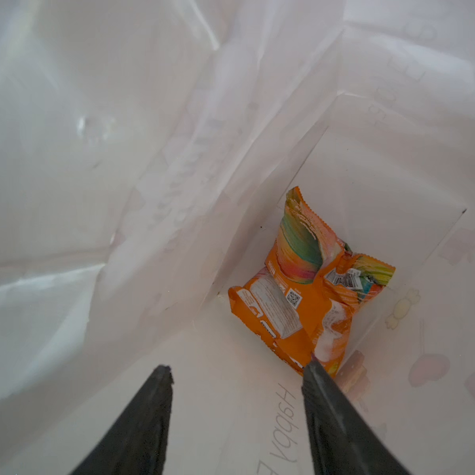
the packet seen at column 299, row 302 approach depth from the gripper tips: 10.4 cm.
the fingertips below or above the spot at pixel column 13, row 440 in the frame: Above.
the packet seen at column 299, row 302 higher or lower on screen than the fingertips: Higher.
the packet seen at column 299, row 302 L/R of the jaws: Right.
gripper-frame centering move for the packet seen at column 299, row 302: Right by 5.2 cm, down by 6.1 cm.
